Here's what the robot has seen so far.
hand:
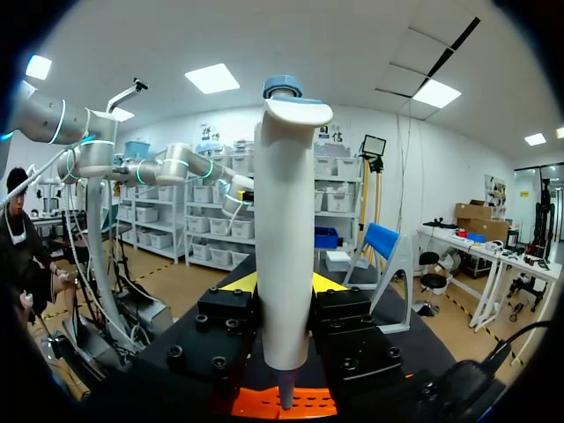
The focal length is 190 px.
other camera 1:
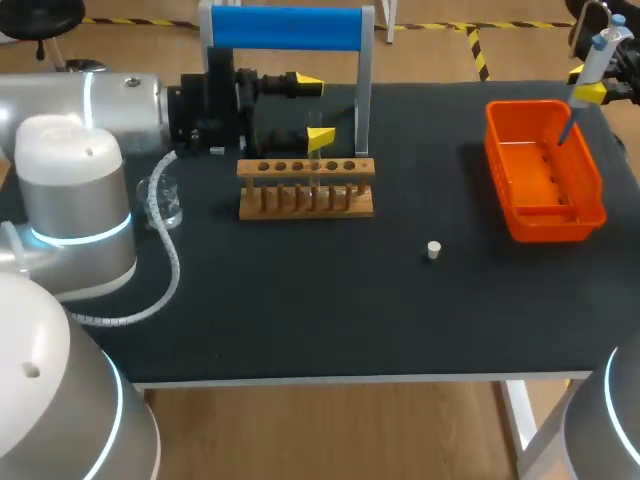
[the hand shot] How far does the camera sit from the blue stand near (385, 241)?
0.43 meters

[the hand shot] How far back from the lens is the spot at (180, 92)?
2.11 meters

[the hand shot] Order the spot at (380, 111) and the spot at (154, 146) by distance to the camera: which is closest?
the spot at (380, 111)

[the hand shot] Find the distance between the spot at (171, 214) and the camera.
2.98 meters

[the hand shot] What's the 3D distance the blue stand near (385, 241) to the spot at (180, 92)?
3.10 meters

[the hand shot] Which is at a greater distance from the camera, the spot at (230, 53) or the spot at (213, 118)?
the spot at (213, 118)

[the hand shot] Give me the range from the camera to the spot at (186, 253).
2.46 meters

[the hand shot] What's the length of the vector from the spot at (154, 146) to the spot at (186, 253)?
2.39 meters

